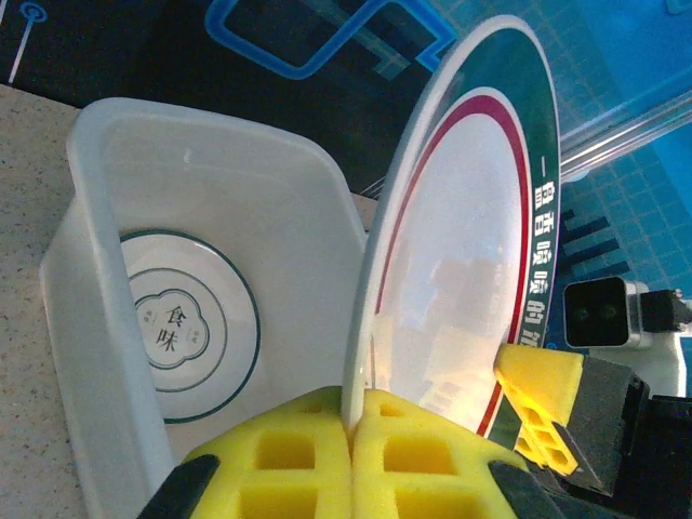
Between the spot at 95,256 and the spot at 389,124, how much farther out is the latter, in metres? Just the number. 0.379
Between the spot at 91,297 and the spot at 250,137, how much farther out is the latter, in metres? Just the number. 0.098
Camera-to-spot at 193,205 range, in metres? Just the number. 0.396
